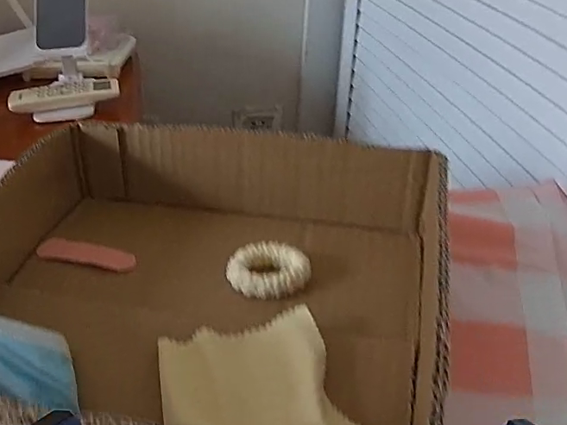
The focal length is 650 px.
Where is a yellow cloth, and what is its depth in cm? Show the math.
Position in the image: (254, 383)
Opposite edges: (163, 413), (323, 376)
Apparent size = √((323 - 163)² + (413 - 376)²) = 164 px
Real size ≈ 7.6 cm
Depth = focal length · real size / apparent size = 650 · 7.6 / 164 = 30.1 cm
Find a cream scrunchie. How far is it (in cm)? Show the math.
Position in the image: (263, 270)
Opposite edges: (227, 270), (310, 270)
Apparent size = 310 - 227 = 83 px
Real size ≈ 4.7 cm
Depth = focal length · real size / apparent size = 650 · 4.7 / 83 = 36.8 cm
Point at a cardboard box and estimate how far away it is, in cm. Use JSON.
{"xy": [173, 196], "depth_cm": 44.0}
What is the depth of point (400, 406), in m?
0.293
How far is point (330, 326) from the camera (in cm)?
34.5
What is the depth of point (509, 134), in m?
0.582
